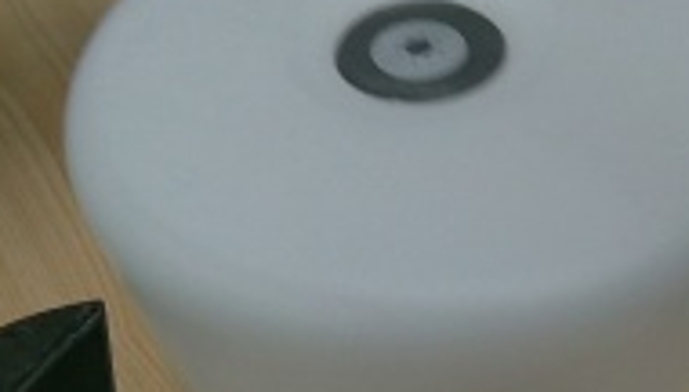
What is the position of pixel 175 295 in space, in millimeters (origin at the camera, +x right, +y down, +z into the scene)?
(-17, 10, 82)

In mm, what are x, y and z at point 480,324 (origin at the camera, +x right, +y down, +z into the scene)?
(13, 12, 72)

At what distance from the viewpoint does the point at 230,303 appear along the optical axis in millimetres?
78

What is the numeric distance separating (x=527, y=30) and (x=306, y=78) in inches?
1.06

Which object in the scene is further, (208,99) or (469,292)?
(208,99)

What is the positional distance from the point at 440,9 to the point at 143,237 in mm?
47

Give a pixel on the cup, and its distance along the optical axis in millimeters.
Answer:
(429, 263), 75 millimeters

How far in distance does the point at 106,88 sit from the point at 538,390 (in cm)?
6.1

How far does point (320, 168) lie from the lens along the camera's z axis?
0.275 feet

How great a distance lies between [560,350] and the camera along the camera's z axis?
0.242 feet

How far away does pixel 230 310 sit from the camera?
7.8 cm

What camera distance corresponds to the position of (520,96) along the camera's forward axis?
0.087 meters

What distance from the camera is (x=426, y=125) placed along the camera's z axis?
0.283ft

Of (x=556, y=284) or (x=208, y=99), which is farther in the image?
(x=208, y=99)

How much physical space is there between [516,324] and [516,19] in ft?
0.138

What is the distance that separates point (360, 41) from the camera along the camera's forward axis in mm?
99

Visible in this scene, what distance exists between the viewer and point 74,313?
0.086 m
